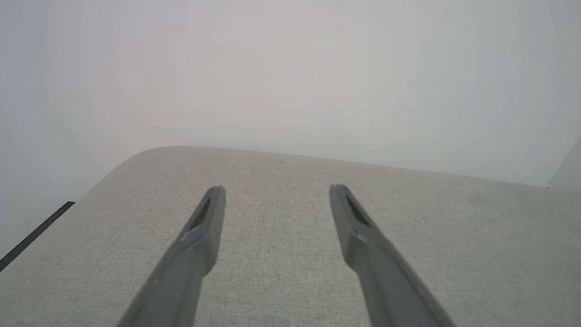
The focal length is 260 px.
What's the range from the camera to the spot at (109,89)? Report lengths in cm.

50.2cm

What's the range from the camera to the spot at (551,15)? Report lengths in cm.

49.0cm

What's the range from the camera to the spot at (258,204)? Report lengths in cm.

33.3cm

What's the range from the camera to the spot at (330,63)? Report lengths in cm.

51.6cm

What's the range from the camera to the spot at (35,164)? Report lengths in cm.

56.5cm

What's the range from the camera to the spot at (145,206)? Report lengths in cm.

30.9cm

